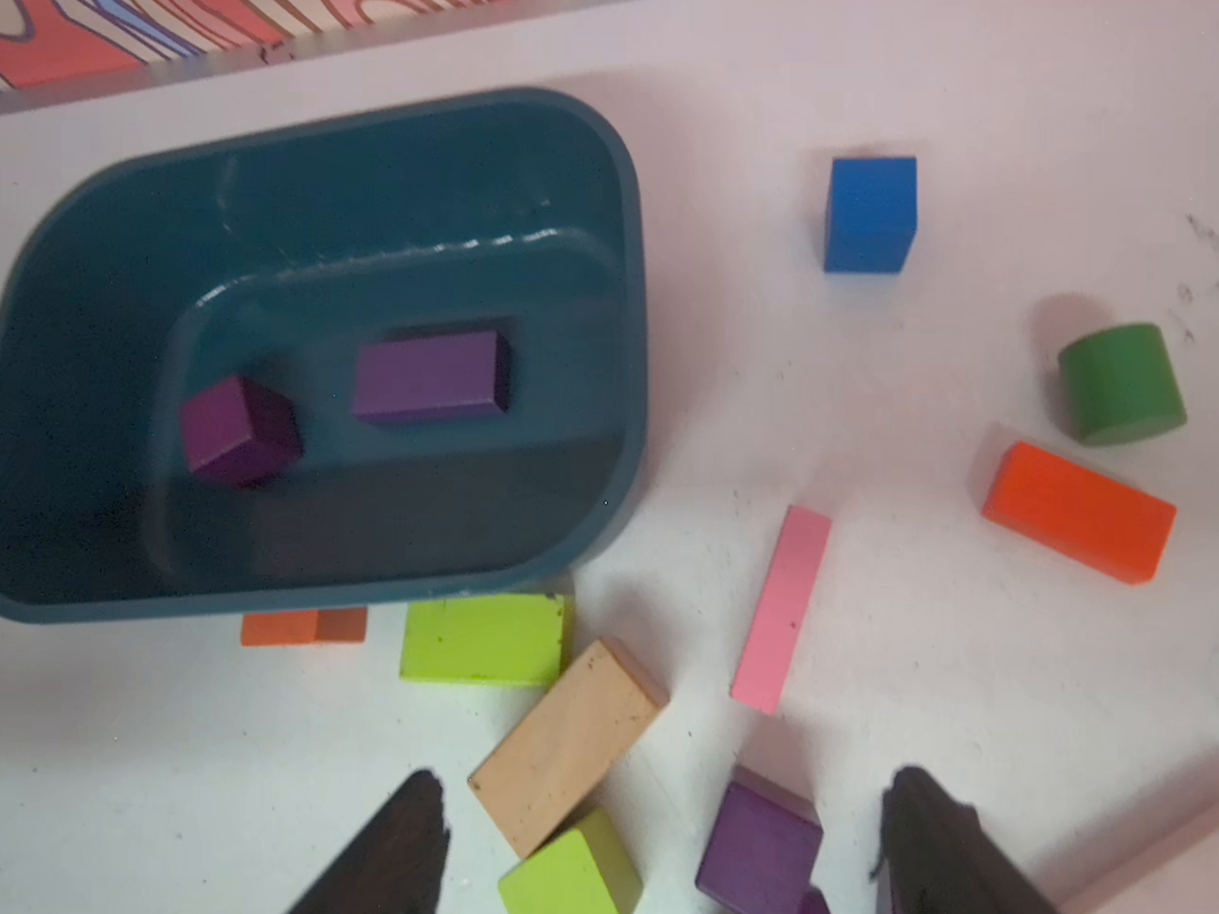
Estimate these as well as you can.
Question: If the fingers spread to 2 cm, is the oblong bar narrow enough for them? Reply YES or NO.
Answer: NO

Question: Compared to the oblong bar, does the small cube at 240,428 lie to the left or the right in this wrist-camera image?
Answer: left

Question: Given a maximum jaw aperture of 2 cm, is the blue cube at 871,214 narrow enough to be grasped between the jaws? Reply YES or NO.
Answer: NO

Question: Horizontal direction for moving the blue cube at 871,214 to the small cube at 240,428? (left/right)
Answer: left

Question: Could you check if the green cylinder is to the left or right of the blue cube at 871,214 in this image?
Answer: right

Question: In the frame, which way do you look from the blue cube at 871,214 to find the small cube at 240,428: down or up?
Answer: down

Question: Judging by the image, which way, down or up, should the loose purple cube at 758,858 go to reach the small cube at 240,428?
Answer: up

